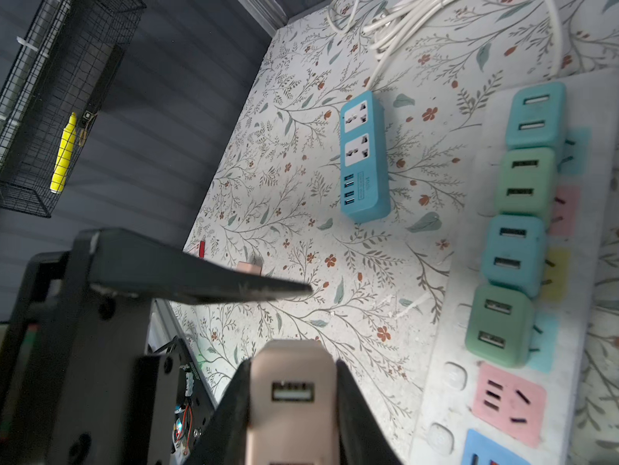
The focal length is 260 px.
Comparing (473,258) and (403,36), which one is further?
(403,36)

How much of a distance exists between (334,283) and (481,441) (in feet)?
0.60

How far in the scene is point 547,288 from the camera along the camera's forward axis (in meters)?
0.18

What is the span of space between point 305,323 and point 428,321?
0.15 m

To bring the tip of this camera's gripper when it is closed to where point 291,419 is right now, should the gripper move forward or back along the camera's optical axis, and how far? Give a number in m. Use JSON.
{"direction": "back", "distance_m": 0.021}

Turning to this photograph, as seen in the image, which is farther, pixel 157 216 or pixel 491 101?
pixel 157 216

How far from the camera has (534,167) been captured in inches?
6.59

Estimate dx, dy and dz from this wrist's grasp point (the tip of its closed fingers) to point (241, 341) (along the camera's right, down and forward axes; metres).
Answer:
(-0.102, 0.114, 0.319)

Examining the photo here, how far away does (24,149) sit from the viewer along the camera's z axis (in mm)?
448

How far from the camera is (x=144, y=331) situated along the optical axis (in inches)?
4.75

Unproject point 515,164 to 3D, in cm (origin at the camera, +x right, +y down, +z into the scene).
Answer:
(13.1, -4.1, 17.4)

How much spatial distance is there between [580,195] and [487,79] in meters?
0.16

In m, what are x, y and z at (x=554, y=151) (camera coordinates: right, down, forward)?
(0.152, -0.047, 0.170)

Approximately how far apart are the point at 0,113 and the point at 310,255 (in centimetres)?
56.9

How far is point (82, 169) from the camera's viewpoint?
20.38 inches

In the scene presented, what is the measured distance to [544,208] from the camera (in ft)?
0.53

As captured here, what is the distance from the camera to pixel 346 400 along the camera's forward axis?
0.07 metres

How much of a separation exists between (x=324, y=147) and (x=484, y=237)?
0.27 meters

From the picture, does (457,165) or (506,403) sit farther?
(457,165)

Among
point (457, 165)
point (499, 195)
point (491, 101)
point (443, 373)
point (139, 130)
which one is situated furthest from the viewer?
point (139, 130)

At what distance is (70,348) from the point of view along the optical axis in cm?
7.7

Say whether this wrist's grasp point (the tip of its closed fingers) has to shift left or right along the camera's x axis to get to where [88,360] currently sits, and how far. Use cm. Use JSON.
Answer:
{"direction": "left", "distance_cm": 6.7}

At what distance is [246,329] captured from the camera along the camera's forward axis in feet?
1.36

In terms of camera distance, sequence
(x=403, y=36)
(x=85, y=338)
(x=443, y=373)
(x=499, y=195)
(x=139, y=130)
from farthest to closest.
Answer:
(x=139, y=130), (x=403, y=36), (x=443, y=373), (x=499, y=195), (x=85, y=338)

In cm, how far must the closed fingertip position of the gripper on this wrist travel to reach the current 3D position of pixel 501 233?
15.5

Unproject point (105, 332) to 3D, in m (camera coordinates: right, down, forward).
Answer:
(-0.074, 0.034, 0.091)

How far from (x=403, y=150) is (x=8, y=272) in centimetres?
75.7
